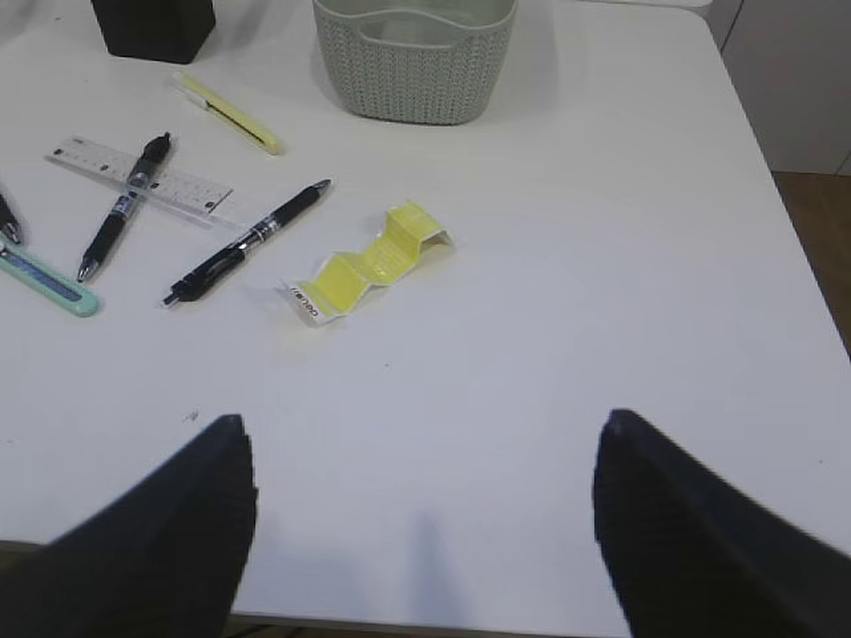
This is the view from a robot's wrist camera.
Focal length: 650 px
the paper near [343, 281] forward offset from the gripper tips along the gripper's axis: 29 centimetres
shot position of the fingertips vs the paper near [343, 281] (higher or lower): lower
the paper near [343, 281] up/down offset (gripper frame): 9 centimetres down
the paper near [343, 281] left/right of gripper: left
